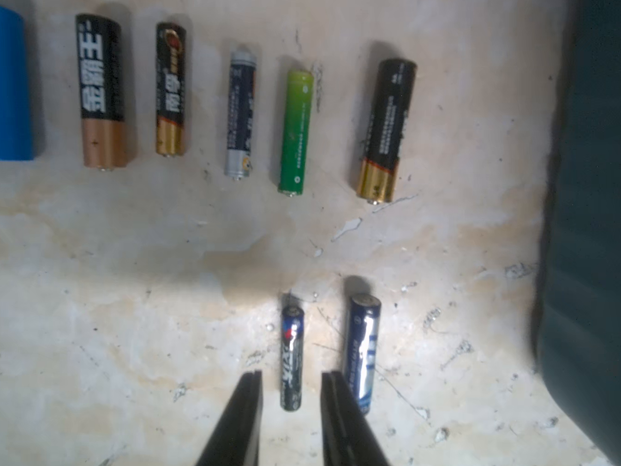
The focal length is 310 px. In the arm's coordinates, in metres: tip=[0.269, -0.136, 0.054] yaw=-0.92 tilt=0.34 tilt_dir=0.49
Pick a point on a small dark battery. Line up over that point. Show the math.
Small dark battery: at (293, 314)
Spot straight below the gripper: (295, 328)
Gap right in the image: about 0.000 m
Gap up in the image: about 0.005 m
Image right, in the arm's axes = (cos(yaw), sin(yaw)) = (cos(-0.92), sin(-0.92)) = (0.606, -0.796)
Image up, in the arm's axes = (-sin(yaw), cos(yaw)) = (0.796, 0.606)
Move = gap right * image right + gap up * image up = 0.000 * (0.606, -0.796) + 0.005 * (0.796, 0.606) = (0.004, 0.003) m
New position = tip + move = (0.269, -0.136) + (0.004, 0.003) = (0.273, -0.133) m
Distance to move = sqrt(0.004^2 + 0.003^2) = 0.005 m
Lined up before the move (within 0.02 m)? 0.005 < 0.02, so yes
